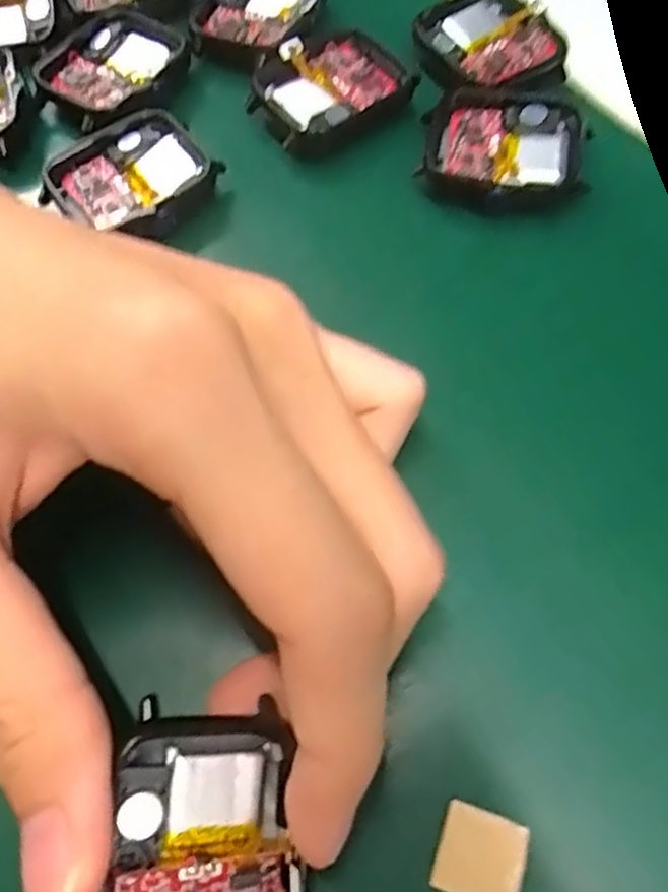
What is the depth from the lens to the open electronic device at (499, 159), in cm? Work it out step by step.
Opposite edges: (423, 150), (581, 150)
Actual size parallel to the image plane ≈ 4.5 cm
Apparent size = 581 − 423 = 158 px
Focal length ≈ 710 px
Depth = focal length × actual size / apparent size = 710 × 4.5 / 158 = 20.2 cm
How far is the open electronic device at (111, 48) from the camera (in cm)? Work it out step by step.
Opposite edges: (48, 99), (177, 30)
Actual size parallel to the image plane ≈ 4.6 cm
Apparent size = √((177 − 48)² + (99 − 30)²) = 146 px
Depth = focal length × actual size / apparent size = 710 × 4.6 / 146 = 22.4 cm
